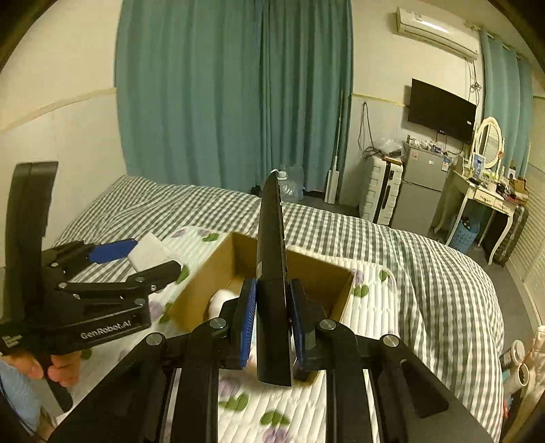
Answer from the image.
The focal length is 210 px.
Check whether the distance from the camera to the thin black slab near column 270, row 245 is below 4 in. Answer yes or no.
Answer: no
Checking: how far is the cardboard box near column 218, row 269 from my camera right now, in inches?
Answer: 14.2 in
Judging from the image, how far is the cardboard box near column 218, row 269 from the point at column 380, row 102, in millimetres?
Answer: 2041 mm
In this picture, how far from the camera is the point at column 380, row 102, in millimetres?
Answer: 1521 mm
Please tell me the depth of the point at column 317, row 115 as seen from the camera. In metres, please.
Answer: 1.877 m
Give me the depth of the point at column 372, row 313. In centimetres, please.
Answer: 33.8 cm
